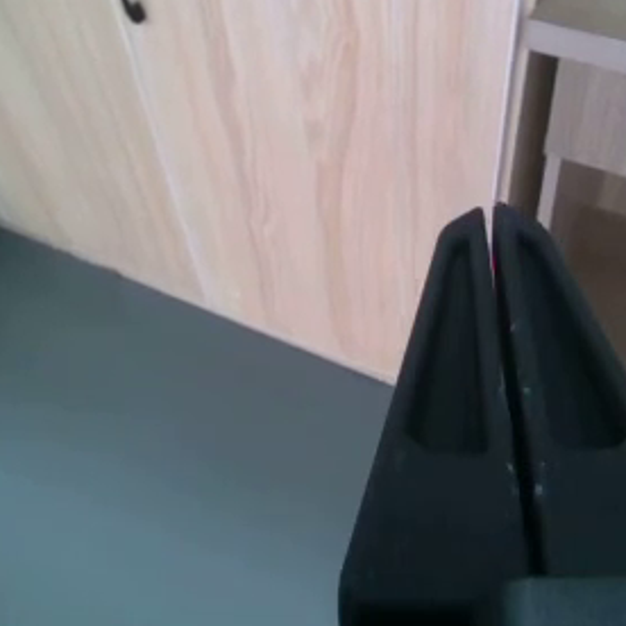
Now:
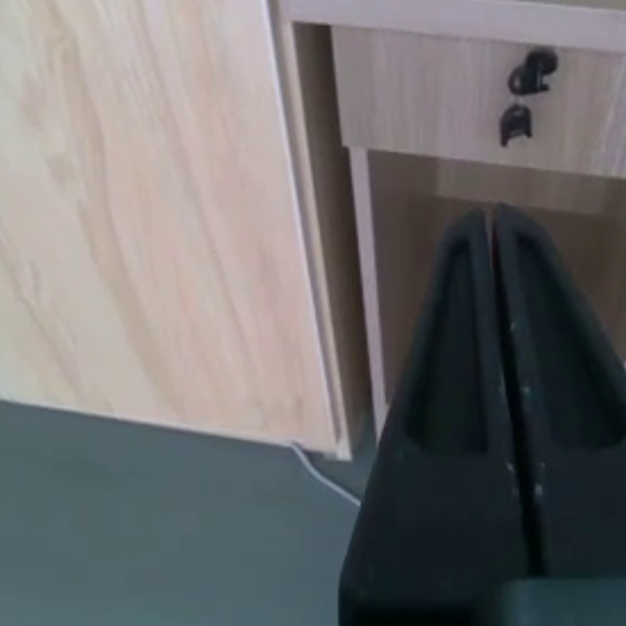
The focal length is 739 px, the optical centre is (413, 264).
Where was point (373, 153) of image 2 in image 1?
[566, 163]
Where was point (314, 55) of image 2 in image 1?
[539, 77]
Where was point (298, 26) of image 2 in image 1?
[533, 54]
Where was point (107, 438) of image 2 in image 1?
[278, 358]
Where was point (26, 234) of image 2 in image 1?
[271, 177]
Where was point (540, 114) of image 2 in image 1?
out of view
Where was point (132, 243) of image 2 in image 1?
[352, 200]
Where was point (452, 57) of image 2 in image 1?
out of view
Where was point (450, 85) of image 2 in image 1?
out of view
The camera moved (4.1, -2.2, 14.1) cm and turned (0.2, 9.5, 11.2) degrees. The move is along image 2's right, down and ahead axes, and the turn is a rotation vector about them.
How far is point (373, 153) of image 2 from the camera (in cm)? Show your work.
In image 1: (566, 163)
Lens distortion: small
With the camera's turn undone = (566, 163) rotated by (-0.2, -9.5, -11.2) degrees = (420, 152)
Disparity in x = 420 - 373 = 47 px
Pixels from centre = 420 - 413 = 7 px
Depth = (focal length · move right - pixels from centre · move ahead) / disparity = (739 · 4.1 - 7 · 14.1) / 47 = (3029.9 - 98.7) / 47 = 2931.2 / 47 = 62.4 cm
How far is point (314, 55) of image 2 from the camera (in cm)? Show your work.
In image 1: (539, 77)
Lens distortion: small
With the camera's turn undone = (539, 77) rotated by (-0.2, -9.5, -11.2) degrees = (378, 73)
Disparity in x = 378 - 314 = 64 px
Pixels from centre = 378 - 413 = -35 px
Depth = (focal length · move right - pixels from centre · move ahead) / disparity = (739 · 4.1 - (-35) · 14.1) / 64 = (3029.9 - (-493.5)) / 64 = 3523.4 / 64 = 55.1 cm
